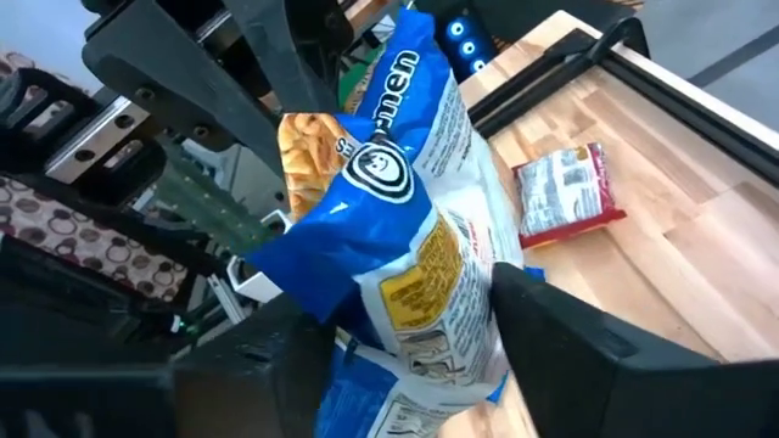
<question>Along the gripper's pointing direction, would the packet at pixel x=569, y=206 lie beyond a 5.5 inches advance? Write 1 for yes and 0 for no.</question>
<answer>1</answer>
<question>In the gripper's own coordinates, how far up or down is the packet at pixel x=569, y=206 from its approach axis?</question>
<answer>down by 3.3 inches</answer>
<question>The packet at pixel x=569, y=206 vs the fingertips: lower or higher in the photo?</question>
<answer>higher</answer>
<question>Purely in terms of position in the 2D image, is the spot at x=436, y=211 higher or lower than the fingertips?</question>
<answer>higher</answer>
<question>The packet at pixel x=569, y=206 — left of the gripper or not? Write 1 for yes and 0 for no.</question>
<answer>0</answer>
